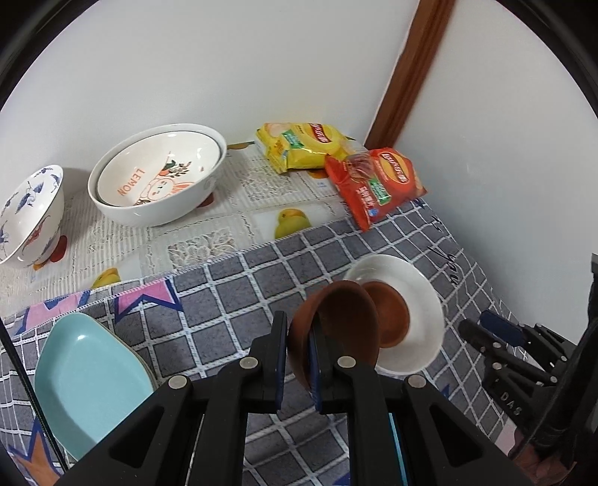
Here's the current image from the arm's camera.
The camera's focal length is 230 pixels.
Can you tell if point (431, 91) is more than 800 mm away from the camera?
nope

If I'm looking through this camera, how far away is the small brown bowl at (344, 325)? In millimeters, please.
145 mm

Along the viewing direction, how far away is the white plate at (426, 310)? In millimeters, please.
219 mm

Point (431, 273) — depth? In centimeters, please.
29.9 cm

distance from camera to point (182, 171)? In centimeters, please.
30.3 cm

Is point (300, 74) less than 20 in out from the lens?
yep

